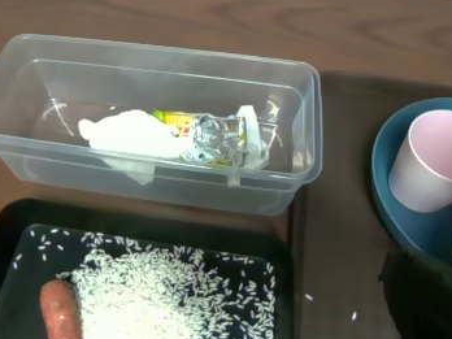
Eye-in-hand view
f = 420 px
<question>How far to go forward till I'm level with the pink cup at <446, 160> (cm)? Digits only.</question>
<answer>24.7</answer>
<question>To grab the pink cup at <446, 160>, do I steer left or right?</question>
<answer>right</answer>
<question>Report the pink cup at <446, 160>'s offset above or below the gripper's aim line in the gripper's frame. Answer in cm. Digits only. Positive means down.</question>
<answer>12.0</answer>
